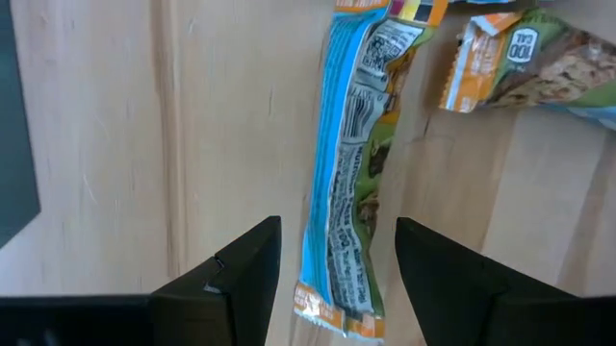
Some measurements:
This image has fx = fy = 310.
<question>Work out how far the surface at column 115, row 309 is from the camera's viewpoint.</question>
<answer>About 0.035 meters from the camera.</answer>
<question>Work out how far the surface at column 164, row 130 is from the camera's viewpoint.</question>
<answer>About 0.121 meters from the camera.</answer>
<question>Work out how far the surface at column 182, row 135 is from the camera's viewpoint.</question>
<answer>About 0.122 meters from the camera.</answer>
